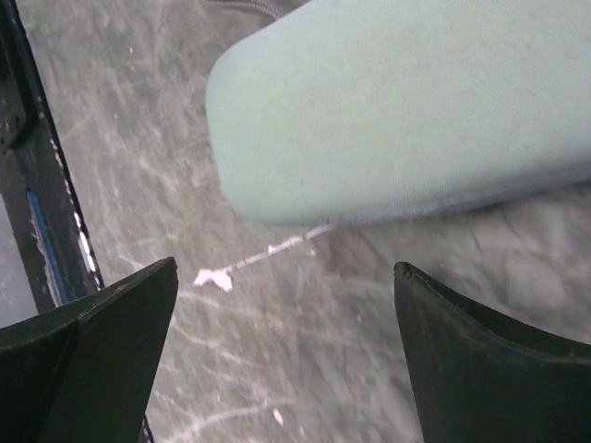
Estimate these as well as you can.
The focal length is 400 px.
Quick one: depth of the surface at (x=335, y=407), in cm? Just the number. 19.4
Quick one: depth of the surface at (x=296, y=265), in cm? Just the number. 19.6
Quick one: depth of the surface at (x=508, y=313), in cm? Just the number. 14.3
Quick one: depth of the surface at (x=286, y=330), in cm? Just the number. 20.5
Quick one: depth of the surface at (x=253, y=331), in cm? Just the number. 22.0
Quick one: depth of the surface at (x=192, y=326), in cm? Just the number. 25.0
